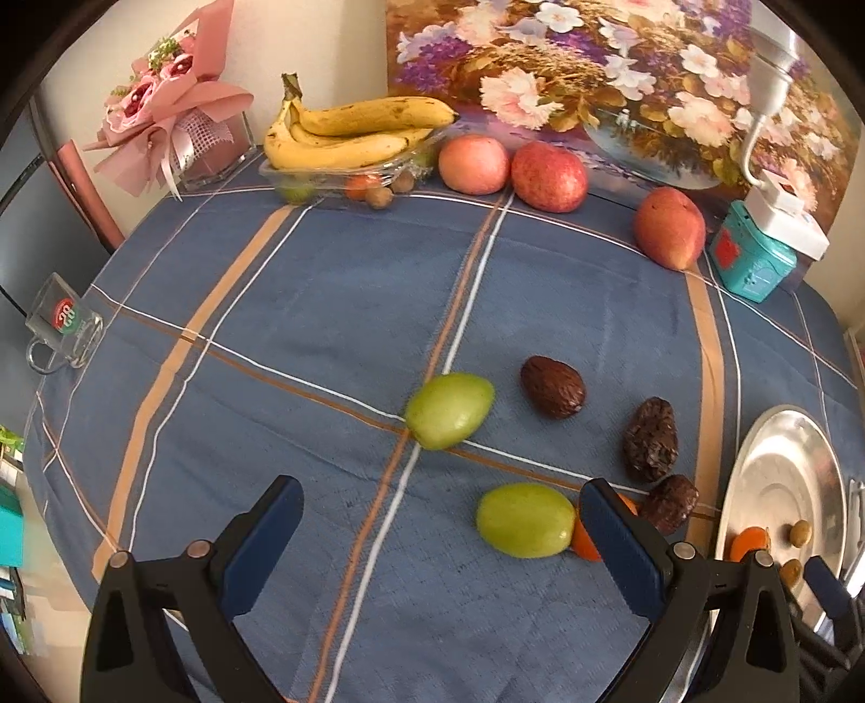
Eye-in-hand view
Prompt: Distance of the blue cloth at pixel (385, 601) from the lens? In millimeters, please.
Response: about 151 millimeters

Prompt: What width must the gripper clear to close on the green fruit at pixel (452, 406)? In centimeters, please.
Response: about 3.5 centimeters

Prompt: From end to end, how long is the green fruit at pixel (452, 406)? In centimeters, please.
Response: about 5.0 centimeters

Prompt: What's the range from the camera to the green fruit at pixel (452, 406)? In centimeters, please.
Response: about 16.9 centimeters

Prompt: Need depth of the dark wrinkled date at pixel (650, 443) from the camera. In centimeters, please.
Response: about 15.6 centimeters

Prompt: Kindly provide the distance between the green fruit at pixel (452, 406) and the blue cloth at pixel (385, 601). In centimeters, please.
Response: about 11.5 centimeters

